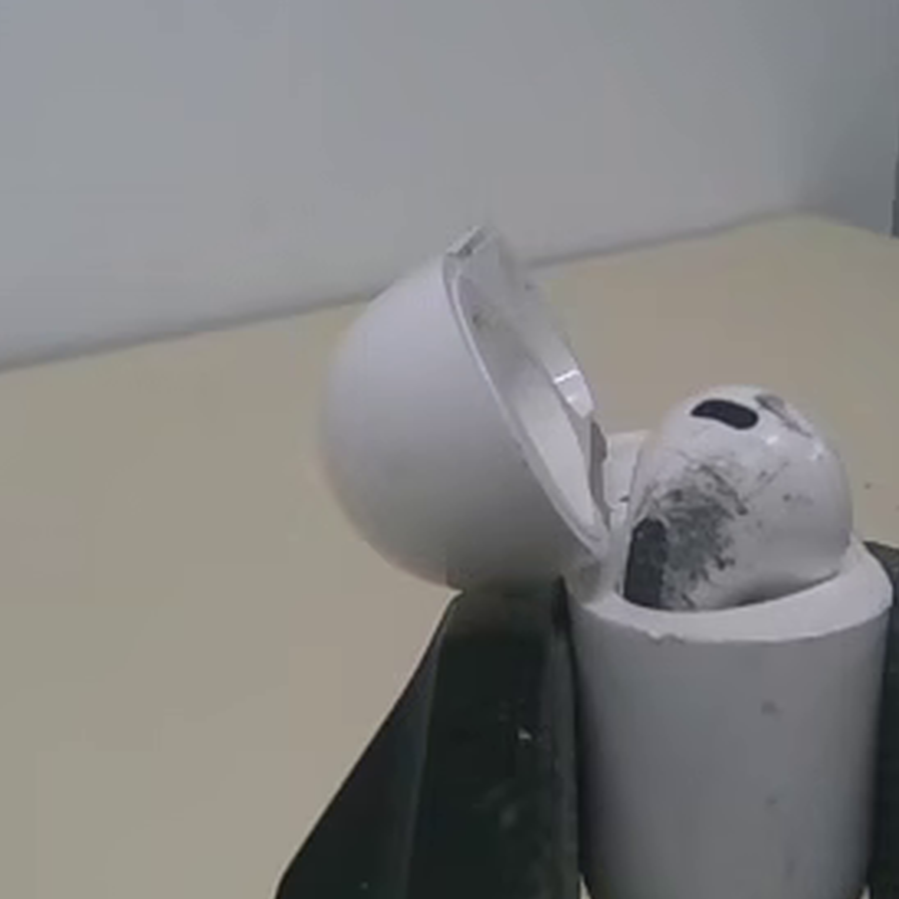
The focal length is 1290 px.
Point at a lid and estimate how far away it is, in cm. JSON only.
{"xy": [460, 438], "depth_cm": 7.7}
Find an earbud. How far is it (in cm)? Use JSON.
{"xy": [739, 506], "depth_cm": 7.8}
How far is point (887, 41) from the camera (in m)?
0.891
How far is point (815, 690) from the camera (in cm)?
7.6
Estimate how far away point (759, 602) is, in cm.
7.9
